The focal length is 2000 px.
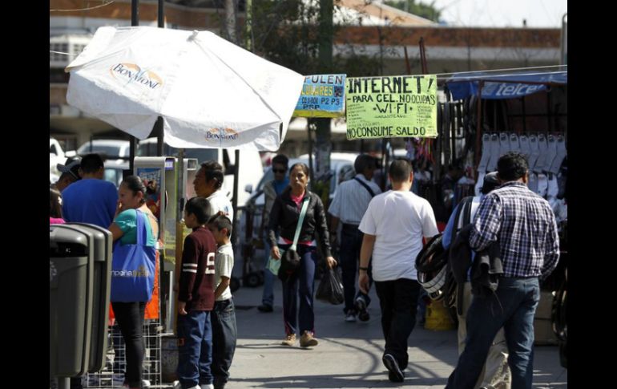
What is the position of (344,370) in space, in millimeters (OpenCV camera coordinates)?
(317, 1565, 17781)

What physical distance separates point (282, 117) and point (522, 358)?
367 centimetres

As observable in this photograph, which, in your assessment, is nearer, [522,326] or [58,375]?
[58,375]

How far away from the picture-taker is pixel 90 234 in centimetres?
973

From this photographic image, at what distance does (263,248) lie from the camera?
2915 centimetres

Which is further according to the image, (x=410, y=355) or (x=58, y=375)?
(x=410, y=355)

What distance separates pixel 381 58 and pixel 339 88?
1428cm

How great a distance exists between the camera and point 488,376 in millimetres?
14589

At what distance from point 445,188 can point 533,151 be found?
95.5 inches

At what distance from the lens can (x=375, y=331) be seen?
21.7m

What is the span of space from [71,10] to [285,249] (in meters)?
4.03

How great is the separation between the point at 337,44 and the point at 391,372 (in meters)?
20.1

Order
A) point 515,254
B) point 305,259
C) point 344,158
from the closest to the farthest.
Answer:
1. point 515,254
2. point 305,259
3. point 344,158

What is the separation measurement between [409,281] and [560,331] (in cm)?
148

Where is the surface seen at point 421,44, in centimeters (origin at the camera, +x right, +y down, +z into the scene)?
(129, -172, 2296)

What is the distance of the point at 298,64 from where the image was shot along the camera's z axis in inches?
1226

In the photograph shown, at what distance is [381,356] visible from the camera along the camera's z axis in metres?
19.0

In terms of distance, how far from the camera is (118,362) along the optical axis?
15797mm

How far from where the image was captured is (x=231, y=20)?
29.2m

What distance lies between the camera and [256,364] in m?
18.4

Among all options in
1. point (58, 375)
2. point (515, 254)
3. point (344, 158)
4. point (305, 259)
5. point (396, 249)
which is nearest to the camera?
point (58, 375)

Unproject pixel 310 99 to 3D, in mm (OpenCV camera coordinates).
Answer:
(20, -924, 19581)
